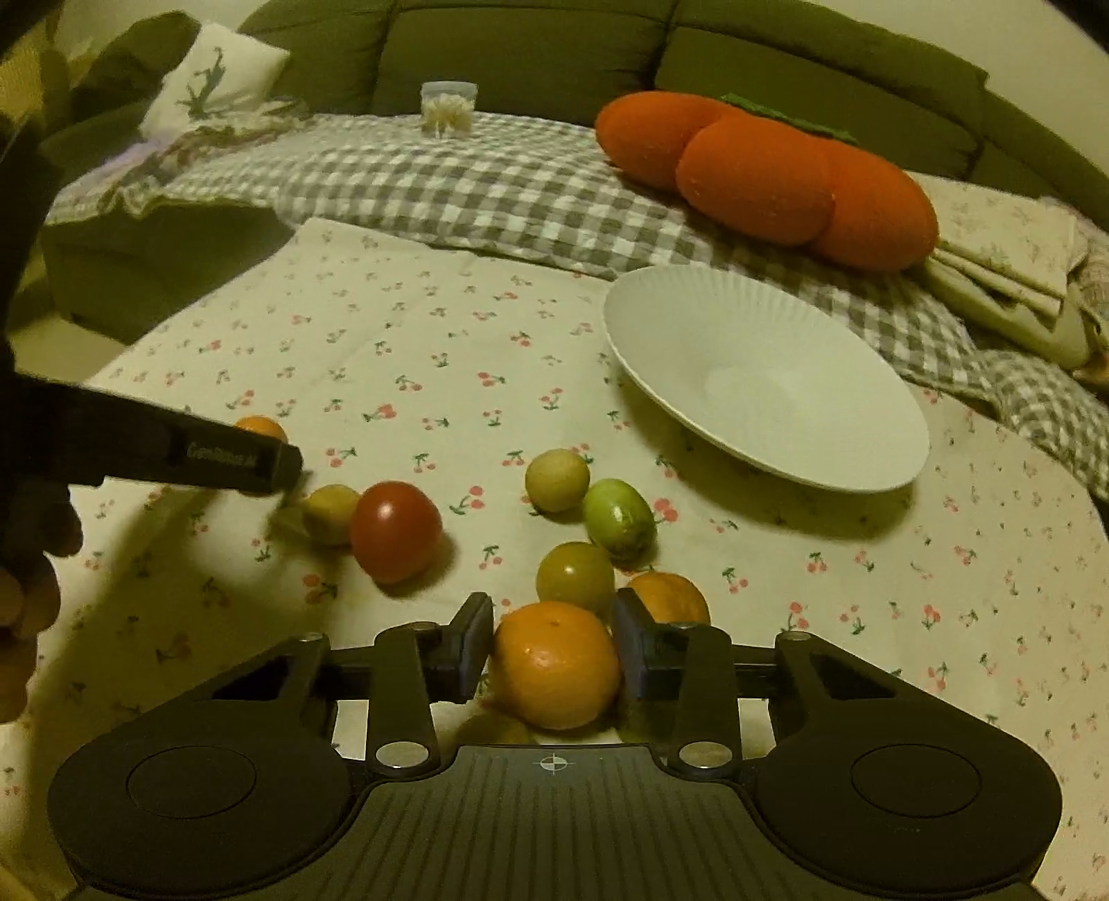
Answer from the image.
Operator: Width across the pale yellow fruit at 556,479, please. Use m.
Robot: Best guess: 0.027m.
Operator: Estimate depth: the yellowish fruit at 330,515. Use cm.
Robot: 18.8cm from the camera.
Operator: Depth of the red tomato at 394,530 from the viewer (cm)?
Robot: The depth is 17.8cm.
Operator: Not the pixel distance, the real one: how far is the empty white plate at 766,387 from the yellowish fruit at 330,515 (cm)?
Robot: Estimated: 26.4cm.
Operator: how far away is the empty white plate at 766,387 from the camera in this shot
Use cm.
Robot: Roughly 31.0cm from the viewpoint.
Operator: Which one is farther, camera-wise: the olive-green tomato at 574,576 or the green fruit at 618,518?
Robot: That would be the green fruit.
